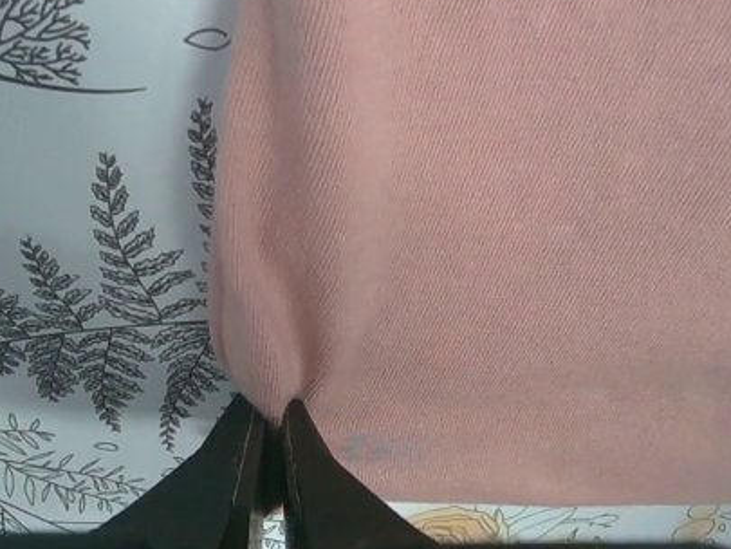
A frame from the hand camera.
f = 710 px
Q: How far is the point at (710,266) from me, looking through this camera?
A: The depth is 14.5 centimetres.
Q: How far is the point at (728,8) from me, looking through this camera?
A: The depth is 12.0 centimetres.
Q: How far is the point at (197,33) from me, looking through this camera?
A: The depth is 10.4 centimetres.
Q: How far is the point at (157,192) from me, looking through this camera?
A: The depth is 11.6 centimetres.
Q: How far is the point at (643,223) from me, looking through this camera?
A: The depth is 13.7 centimetres.
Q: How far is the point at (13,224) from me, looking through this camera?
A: The depth is 11.3 centimetres.
